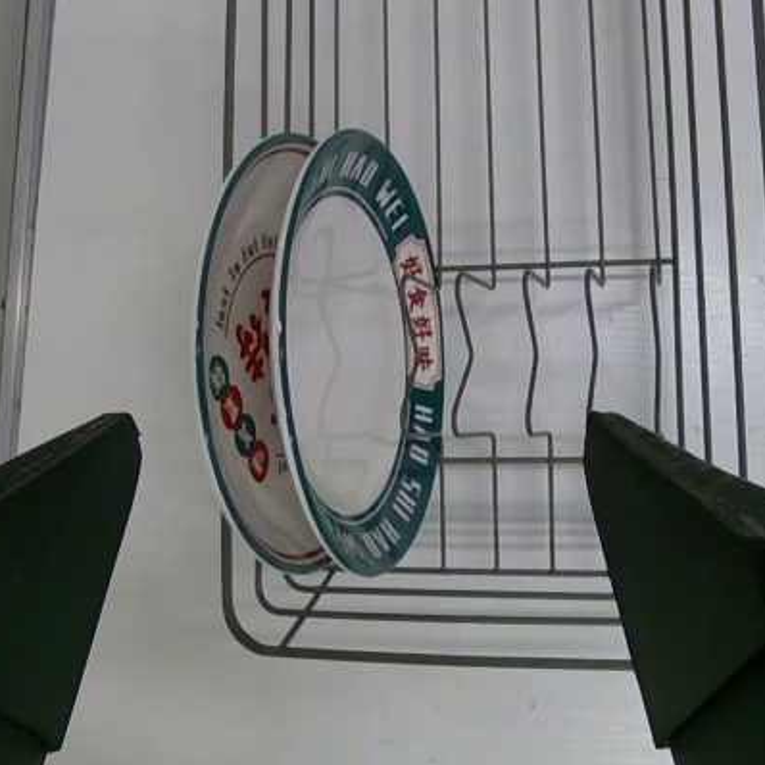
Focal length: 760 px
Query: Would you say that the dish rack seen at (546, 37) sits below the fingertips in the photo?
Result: no
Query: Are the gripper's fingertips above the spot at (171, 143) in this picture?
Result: no
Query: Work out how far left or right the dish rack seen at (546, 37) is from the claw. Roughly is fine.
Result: right 11 centimeters
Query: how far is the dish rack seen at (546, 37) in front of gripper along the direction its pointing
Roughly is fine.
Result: about 35 centimeters
